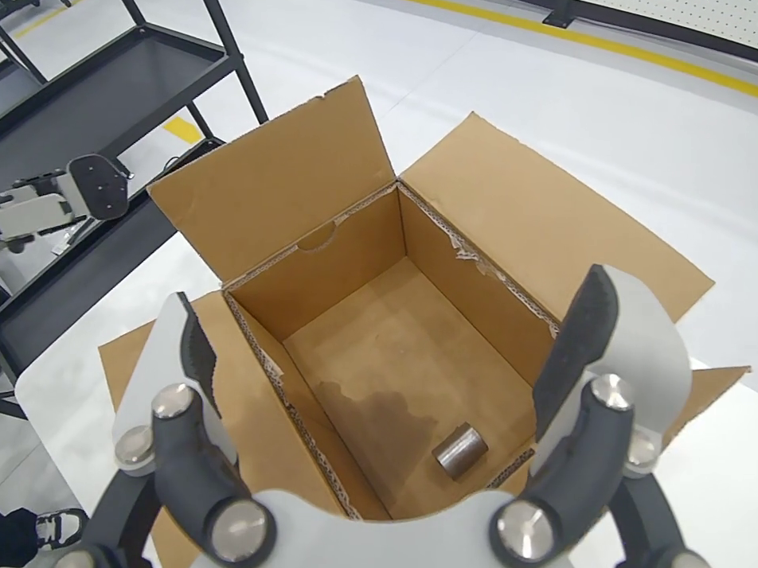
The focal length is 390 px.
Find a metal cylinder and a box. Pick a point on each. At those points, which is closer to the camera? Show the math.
Metal cylinder: pixel (459, 452), depth ≈ 39.8 cm
Box: pixel (317, 277), depth ≈ 47.2 cm
Compare the depths: 39.8 < 47.2
Closer: metal cylinder
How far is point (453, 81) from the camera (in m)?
1.81
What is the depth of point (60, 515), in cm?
91.5
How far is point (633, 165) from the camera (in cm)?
147.1
